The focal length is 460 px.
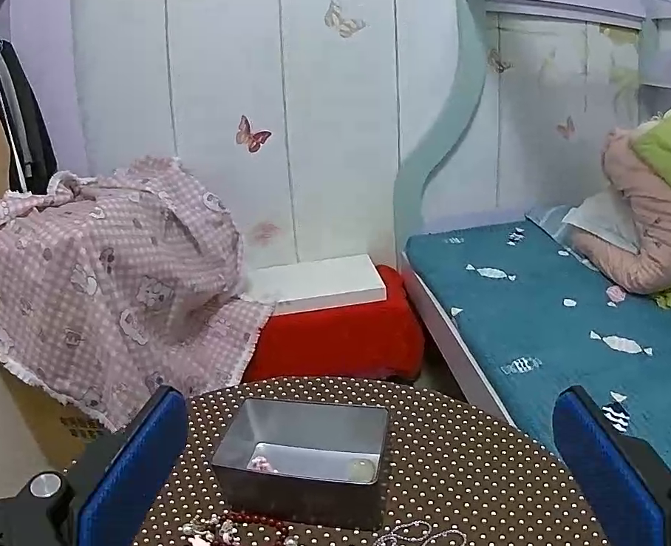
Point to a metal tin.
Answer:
(305,466)

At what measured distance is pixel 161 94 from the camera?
4.631ft

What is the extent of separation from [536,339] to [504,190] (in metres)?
0.829

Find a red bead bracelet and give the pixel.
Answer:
(256,538)

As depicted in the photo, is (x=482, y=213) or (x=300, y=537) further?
(x=482, y=213)

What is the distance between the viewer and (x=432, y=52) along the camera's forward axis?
1456 mm

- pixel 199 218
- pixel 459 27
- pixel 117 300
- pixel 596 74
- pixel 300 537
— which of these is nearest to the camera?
pixel 300 537

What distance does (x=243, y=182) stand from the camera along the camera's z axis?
61.98 inches

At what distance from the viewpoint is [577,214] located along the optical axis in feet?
4.524

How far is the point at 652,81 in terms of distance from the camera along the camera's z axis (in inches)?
57.36

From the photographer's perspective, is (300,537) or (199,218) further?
(199,218)

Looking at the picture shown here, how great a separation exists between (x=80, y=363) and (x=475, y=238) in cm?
134.4

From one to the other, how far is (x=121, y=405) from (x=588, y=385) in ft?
3.347

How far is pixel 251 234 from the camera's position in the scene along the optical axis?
65.05 inches

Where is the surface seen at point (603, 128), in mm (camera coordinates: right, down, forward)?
(1116, -608, 1610)

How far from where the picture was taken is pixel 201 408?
516 mm

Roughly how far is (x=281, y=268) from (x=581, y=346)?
107.2 centimetres

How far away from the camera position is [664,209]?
3.361 feet

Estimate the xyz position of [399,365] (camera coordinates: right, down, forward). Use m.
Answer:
(0.215, 0.314, 1.527)
